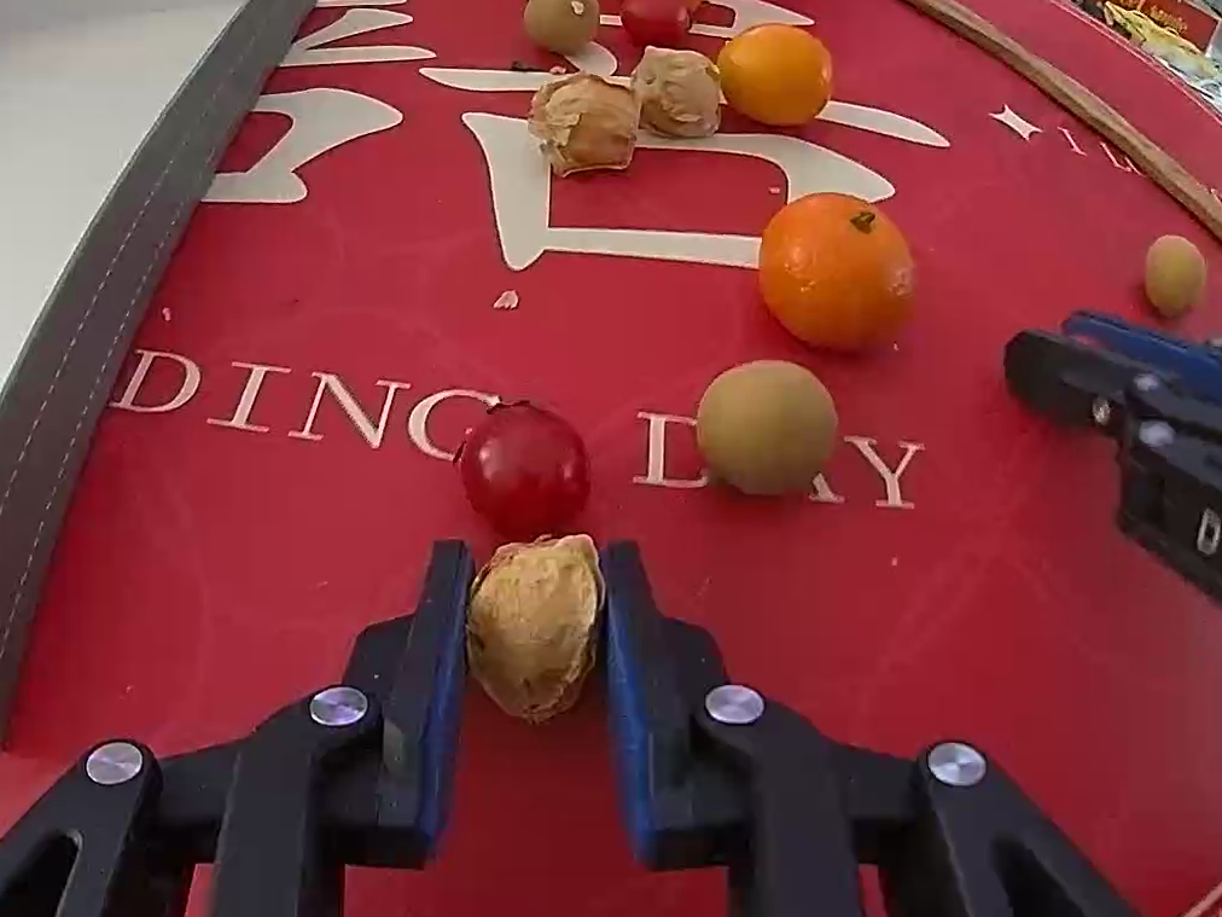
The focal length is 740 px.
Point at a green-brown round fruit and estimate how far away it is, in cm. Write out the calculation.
Location: (767, 418)
Opposite edges: (766, 360), (766, 495)
Span in the image = 495 - 360 = 135 px
Real span ≈ 2.5 cm
Depth = focal length · real span / span in the image = 740 · 2.5 / 135 = 13.7 cm
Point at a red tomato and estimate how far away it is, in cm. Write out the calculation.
Location: (525, 468)
Opposite edges: (478, 423), (574, 519)
Span in the image = √((574 - 478)² + (519 - 423)²) = 136 px
Real span ≈ 2.4 cm
Depth = focal length · real span / span in the image = 740 · 2.4 / 136 = 13.1 cm
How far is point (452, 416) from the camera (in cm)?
15.1
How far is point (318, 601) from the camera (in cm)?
12.6
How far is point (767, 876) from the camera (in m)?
0.053
